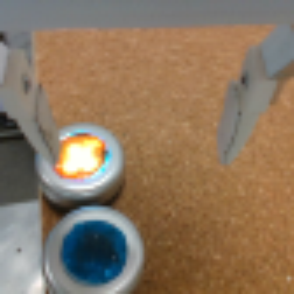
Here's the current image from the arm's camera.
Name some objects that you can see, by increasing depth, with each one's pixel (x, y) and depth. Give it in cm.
round silver metal container: [57, 278]; 22.9 cm
round silver metal container: [61, 190]; 26.8 cm

